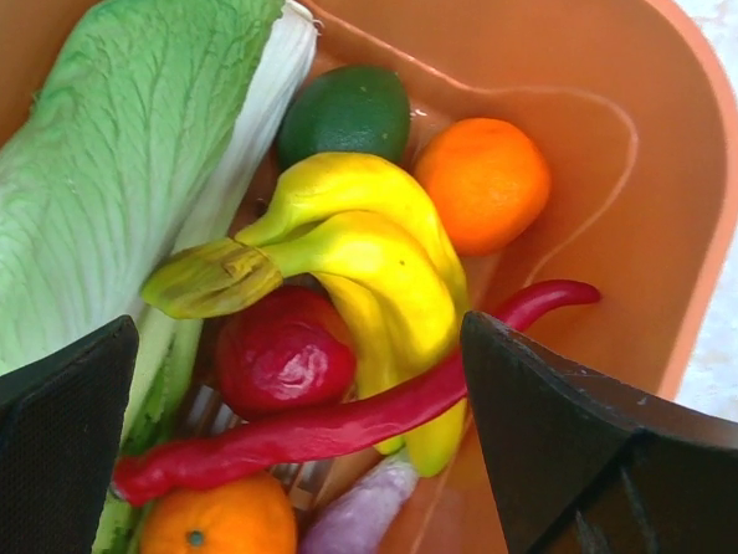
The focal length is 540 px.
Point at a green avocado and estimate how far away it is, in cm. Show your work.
Pixel: (349, 109)
Edge pixels: (281, 121), (410, 110)
Span in pixels = √((410 − 281)² + (121 − 110)²) = 129 px
True span ≈ 6.8 cm
Distance = focal length × true span / span in pixels = 540 × 6.8 / 129 = 28.5 cm
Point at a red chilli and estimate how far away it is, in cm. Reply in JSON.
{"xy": [350, 424], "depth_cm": 24.1}
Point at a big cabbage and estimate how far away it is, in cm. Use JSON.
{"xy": [102, 169], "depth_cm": 19.3}
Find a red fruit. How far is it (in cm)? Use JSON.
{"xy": [282, 354], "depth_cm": 25.0}
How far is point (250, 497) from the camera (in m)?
0.257
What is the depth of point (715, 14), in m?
0.401
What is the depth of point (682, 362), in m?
0.191
